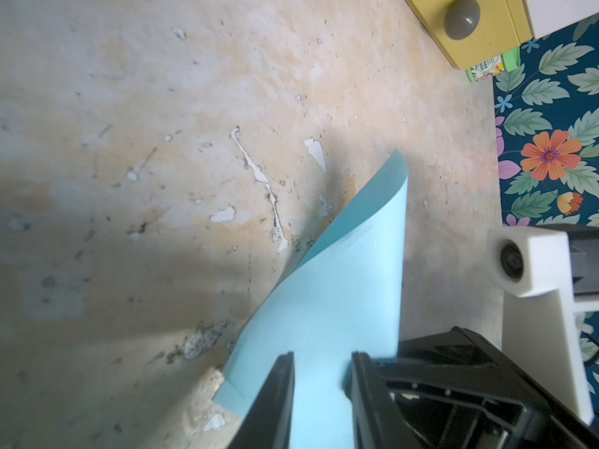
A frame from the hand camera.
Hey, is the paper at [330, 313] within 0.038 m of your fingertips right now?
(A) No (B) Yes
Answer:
(B) Yes
